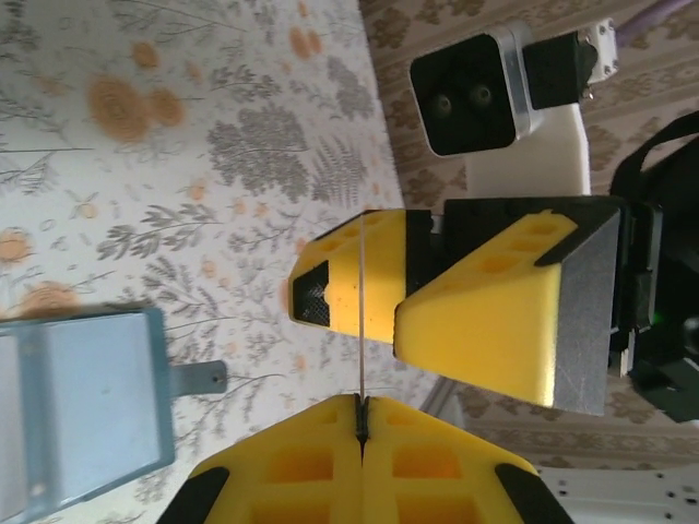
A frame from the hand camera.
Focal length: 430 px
Question: is the camera less than 20cm away from the surface at (469, 333)
Answer: yes

Question: Tell me which of the surface at (392, 180) and the surface at (483, 199) is more distant from the lens.
Answer: surface at (392, 180)

Question: Okay, the surface at (338, 362) versus the surface at (530, 265): which one's closer to the camera?
Answer: surface at (530, 265)

Question: Estimate the distance from the camera to the surface at (63, 437). Give it in cm. No need to be exact.
Answer: 23

Question: depth of the surface at (267, 469)
Give it in cm. No need to be exact.
Answer: 7

